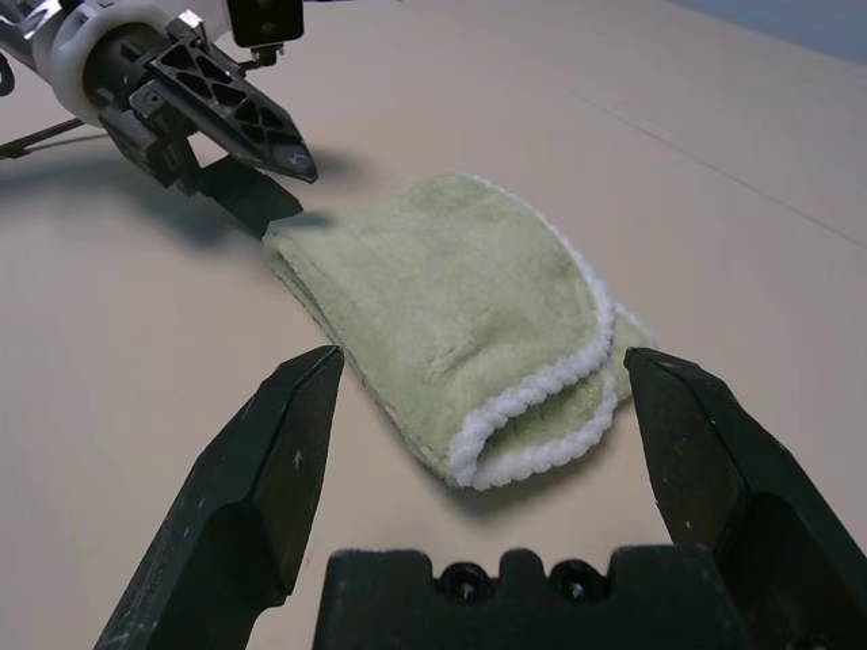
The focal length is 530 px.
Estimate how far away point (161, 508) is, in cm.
18.0
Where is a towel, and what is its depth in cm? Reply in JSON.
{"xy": [477, 325], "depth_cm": 20.6}
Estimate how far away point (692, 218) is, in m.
0.371
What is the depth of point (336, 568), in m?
0.062
